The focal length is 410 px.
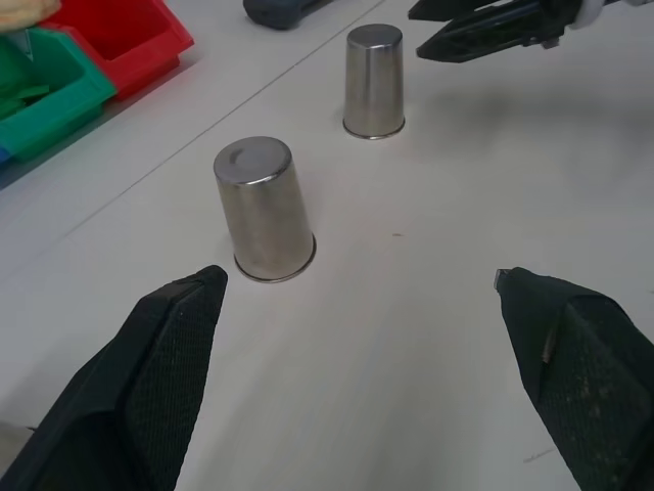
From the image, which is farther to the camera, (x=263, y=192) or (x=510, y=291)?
(x=263, y=192)

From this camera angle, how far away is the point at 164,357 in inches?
2.67

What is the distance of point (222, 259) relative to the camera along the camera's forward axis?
0.935 feet

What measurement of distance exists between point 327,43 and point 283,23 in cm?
7.7

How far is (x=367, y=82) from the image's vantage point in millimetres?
338

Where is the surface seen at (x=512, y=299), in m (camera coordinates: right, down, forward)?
(0.043, 0.012, 0.093)

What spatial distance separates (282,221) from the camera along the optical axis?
0.783 feet

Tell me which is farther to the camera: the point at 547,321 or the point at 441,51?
the point at 441,51

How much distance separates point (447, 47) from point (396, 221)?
11.9 centimetres

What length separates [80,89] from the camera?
1.256 ft

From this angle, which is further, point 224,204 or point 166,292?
point 224,204

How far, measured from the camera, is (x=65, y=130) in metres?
0.394

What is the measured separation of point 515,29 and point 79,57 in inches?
15.30

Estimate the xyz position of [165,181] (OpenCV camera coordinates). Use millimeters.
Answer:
(-139, -57, 345)

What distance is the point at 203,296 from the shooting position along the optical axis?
8.8cm

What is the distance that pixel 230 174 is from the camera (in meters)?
0.221

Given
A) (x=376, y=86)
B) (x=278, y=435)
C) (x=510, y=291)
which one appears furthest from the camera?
(x=376, y=86)

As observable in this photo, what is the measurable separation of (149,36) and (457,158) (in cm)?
38.5

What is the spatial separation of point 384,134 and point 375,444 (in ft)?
0.846

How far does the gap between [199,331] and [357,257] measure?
0.195 metres

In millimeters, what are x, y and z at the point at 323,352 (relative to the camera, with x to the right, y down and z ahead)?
(-2, 60, 231)

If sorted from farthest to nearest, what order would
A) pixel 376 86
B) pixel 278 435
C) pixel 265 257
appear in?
pixel 376 86, pixel 265 257, pixel 278 435

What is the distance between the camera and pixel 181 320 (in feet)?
0.247
